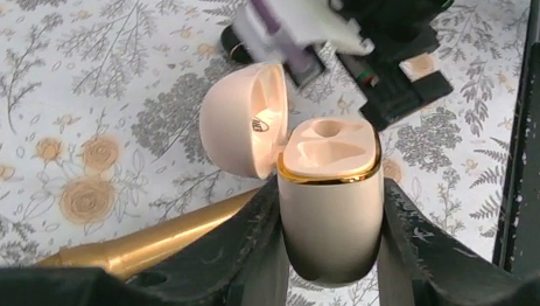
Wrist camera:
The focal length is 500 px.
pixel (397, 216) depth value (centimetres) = 10.6
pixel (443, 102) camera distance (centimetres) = 50.9
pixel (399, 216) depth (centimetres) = 10.6
